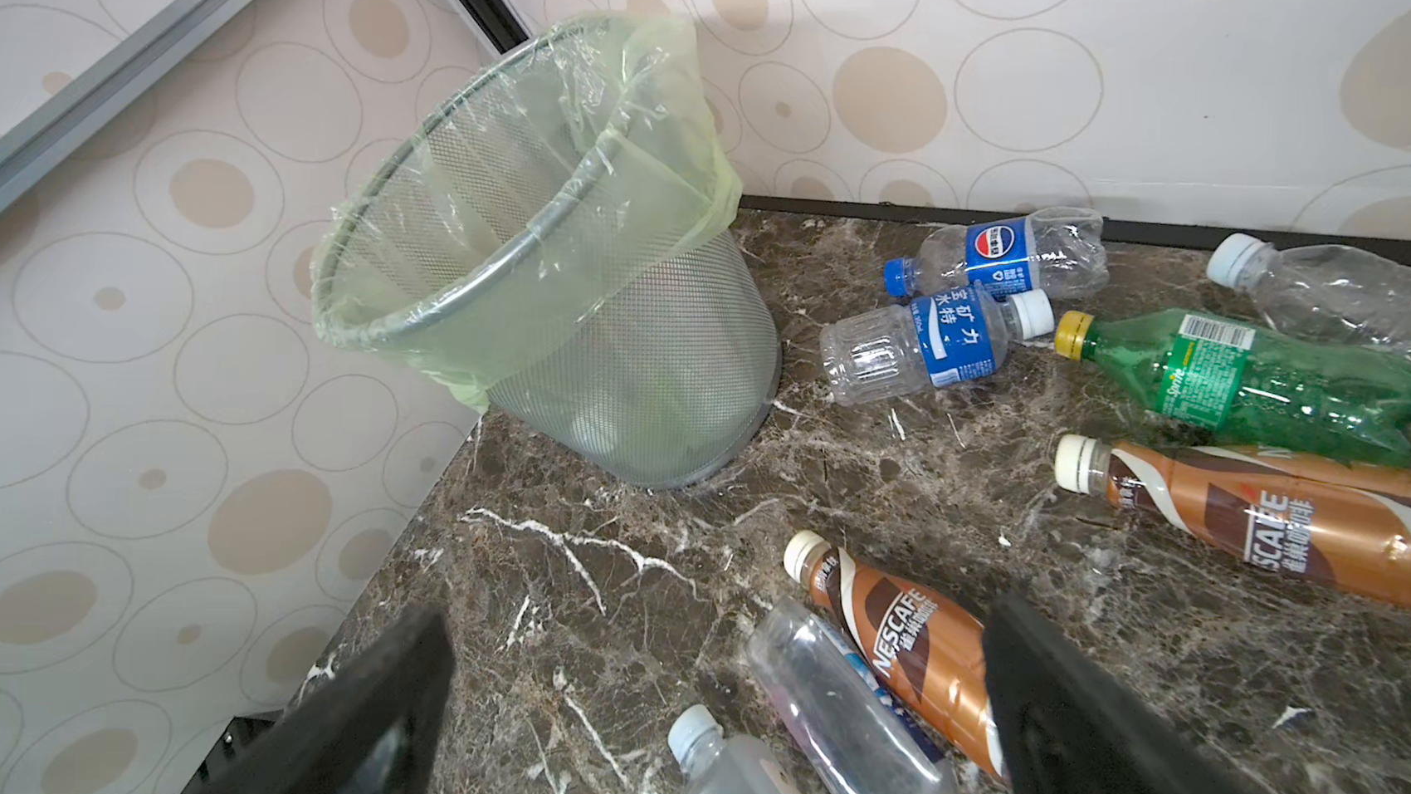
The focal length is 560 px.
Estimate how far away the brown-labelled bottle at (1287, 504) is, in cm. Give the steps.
True size ≈ 5.5 cm
Edges: (1270, 569), (1302, 454)
Apparent size = √((1302 - 1270)² + (569 - 454)²) = 119 px
Distance from the camera = focal length · true size / apparent size = 560 · 5.5 / 119 = 25.9 cm
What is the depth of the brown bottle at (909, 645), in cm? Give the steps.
True size ≈ 5.5 cm
Edges: (881, 679), (948, 599)
Apparent size = √((948 - 881)² + (679 - 599)²) = 104 px
Distance from the camera = focal length · true size / apparent size = 560 · 5.5 / 104 = 29.6 cm
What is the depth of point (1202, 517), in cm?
29.1
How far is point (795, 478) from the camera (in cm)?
45.1
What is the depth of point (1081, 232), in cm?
38.9
